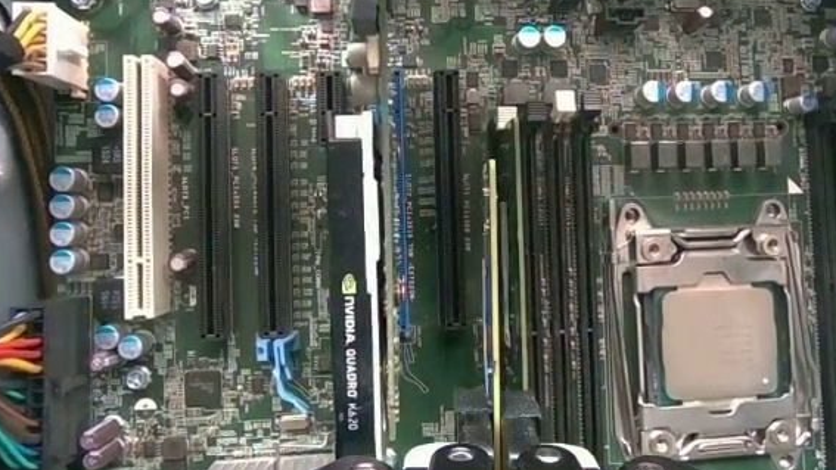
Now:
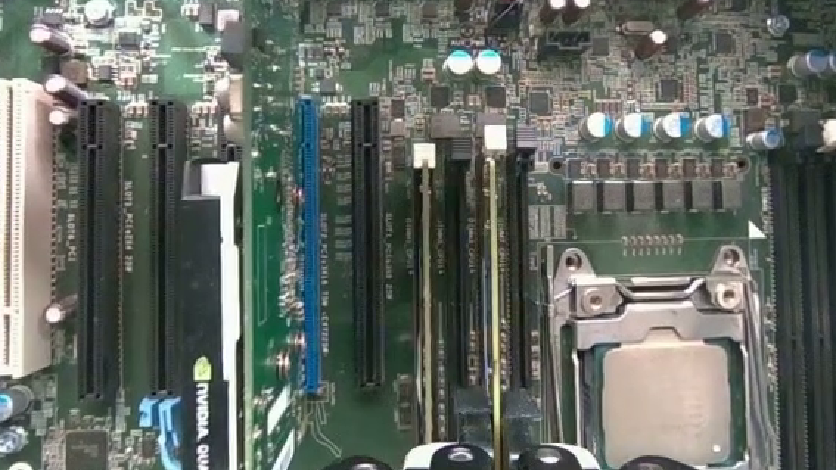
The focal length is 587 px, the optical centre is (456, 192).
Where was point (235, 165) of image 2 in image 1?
[369, 114]
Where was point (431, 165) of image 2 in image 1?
[509, 126]
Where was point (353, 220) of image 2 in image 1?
[436, 179]
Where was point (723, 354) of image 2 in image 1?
[768, 296]
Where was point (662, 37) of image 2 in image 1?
[709, 12]
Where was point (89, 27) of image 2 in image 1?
[197, 10]
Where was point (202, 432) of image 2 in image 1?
[350, 338]
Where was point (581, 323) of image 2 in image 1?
[641, 269]
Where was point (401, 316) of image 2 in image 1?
[479, 265]
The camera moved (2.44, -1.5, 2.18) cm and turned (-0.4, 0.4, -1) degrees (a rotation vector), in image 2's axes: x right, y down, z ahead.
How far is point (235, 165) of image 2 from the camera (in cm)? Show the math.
Match in image 1: (369, 114)
Lens distortion: small
Corrected for the turn = (369, 114) rotated by (0.4, -0.4, 1) degrees = (366, 108)
Parallax in x = 366 - 235 = 131 px
Pixels from centre = 366 - 456 = -90 px
Depth = (focal length * move right - pixels from centre * move ahead) / parallax = (587 * 2.44 - (-90) * 2.18) / 131 = (1432.28 - (-196.2)) / 131 = 1628.48 / 131 = 12.4 cm
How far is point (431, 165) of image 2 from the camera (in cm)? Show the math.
Match in image 1: (509, 126)
Lens distortion: small
Corrected for the turn = (509, 126) rotated by (0.4, -0.4, 1) degrees = (506, 123)
Parallax in x = 506 - 431 = 75 px
Pixels from centre = 506 - 456 = 50 px
Depth = (focal length * move right - pixels from centre * move ahead) / parallax = (587 * 2.44 - 50 * 2.18) / 75 = (1432.28 - 109) / 75 = 1323.28 / 75 = 17.6 cm
